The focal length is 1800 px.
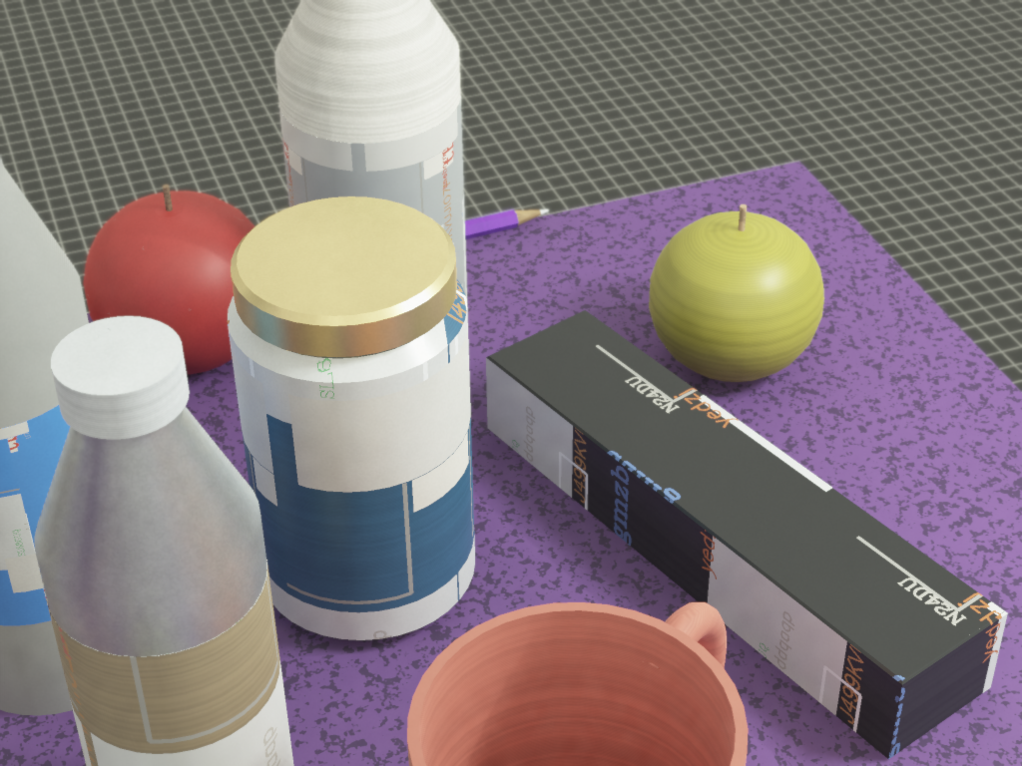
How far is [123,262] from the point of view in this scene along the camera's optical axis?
25.82 inches

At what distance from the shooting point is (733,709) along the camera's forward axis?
44.0 centimetres

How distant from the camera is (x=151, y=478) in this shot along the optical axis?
419 millimetres

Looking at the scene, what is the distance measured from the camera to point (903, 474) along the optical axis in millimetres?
646

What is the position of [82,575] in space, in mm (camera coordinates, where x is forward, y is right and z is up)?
(427, -102, -46)

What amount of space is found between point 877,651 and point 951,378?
7.39 inches

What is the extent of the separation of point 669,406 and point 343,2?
0.177 metres

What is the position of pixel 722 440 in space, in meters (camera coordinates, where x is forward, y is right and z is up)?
(0.608, 0.071, -0.019)

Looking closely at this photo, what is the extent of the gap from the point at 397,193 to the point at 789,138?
5.127ft

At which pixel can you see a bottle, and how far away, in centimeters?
[156,566], 42.5 centimeters

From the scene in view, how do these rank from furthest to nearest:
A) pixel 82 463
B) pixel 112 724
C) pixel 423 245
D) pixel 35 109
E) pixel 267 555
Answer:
pixel 35 109, pixel 267 555, pixel 423 245, pixel 112 724, pixel 82 463

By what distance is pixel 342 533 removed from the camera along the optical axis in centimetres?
54.8

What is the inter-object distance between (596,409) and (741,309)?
7.0cm

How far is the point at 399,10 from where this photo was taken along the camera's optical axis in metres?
0.612

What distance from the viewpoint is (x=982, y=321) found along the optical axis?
1848 millimetres

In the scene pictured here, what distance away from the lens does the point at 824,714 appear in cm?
55.8

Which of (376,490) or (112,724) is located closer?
(112,724)

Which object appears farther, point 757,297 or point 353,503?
point 757,297
